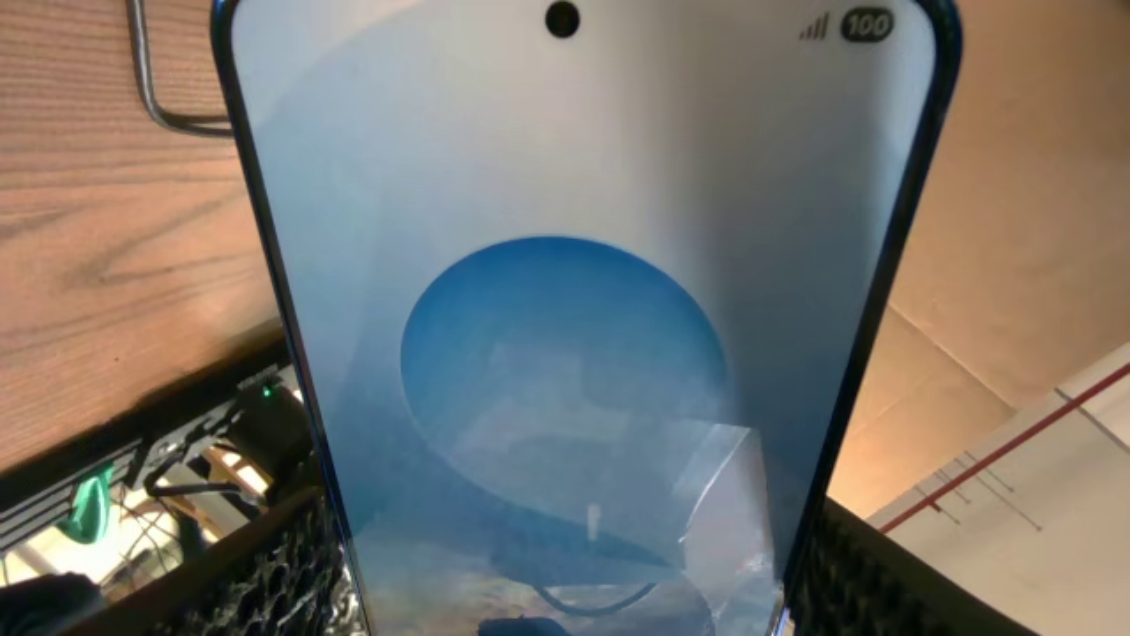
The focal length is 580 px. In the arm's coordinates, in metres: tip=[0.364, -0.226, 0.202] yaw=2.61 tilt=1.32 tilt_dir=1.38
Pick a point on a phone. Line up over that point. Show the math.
Phone: pixel (587, 188)
Spot straight below the gripper: (563, 521)
Error right in the image ≈ 0.041 m
Error up in the image ≈ 0.025 m
Image right, in the arm's axes = (cos(yaw), sin(yaw)) = (cos(2.61), sin(2.61)) = (-0.862, 0.507)
Image up, in the arm's axes = (-sin(yaw), cos(yaw)) = (-0.507, -0.862)
Move = error right × image right + error up × image up = 0.041 × (-0.862, 0.507) + 0.025 × (-0.507, -0.862) = (-0.048, -0.001) m
Goal = tip + move = (0.364, -0.226) + (-0.048, -0.001) = (0.316, -0.227) m
Distance to move = √((-0.048)² + (-0.001)²) = 0.048 m
Lined up before moving (within 0.02 m)? 0.048 ≥ 0.02, so no
